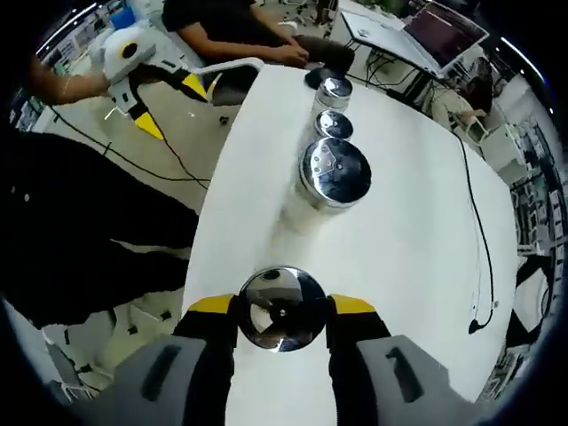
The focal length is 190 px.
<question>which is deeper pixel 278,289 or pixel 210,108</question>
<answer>pixel 210,108</answer>
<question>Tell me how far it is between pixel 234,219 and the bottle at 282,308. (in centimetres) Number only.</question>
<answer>15.4</answer>
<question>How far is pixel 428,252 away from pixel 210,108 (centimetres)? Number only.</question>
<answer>156.7</answer>
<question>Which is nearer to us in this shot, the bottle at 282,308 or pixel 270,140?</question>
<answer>bottle at 282,308</answer>
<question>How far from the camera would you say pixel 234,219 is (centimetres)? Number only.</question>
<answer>23.3</answer>
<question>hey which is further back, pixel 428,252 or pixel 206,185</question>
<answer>pixel 206,185</answer>
